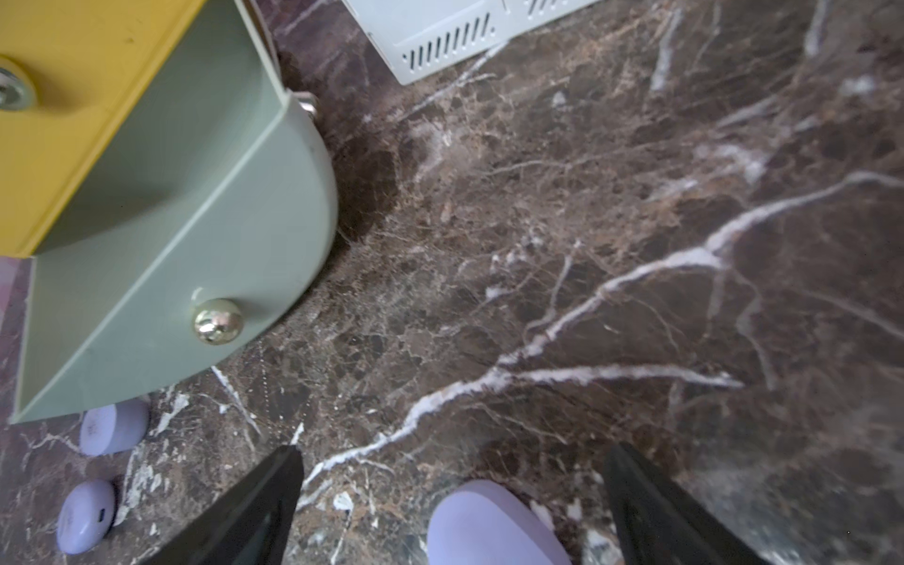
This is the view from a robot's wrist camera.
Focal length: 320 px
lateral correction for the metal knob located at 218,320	left
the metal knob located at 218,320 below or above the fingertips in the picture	above
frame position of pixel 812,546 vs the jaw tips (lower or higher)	lower
